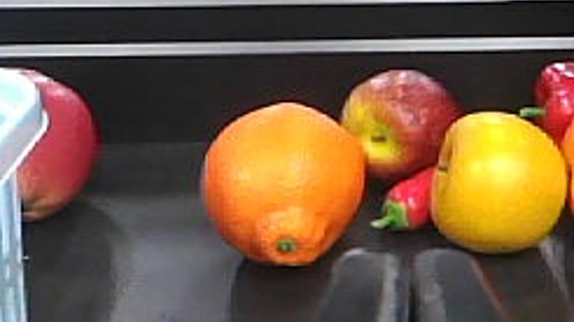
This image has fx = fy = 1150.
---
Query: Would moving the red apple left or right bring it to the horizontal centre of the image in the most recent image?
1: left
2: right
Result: 1
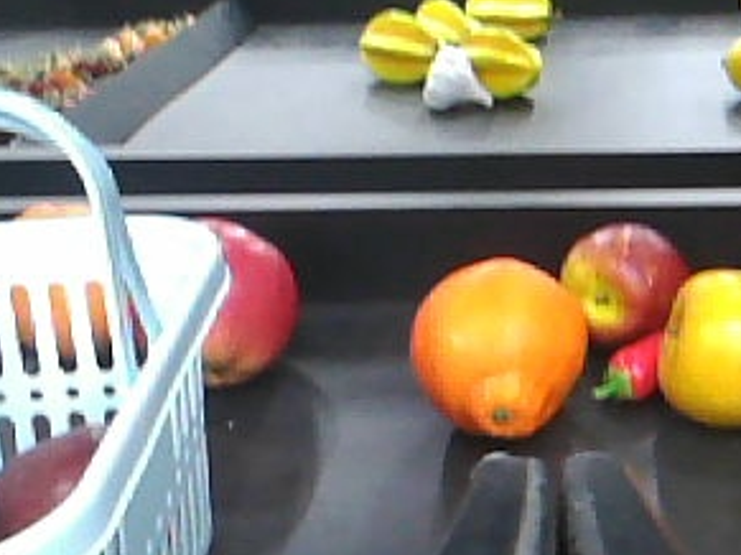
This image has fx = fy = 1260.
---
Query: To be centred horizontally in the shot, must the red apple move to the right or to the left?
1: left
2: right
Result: 2
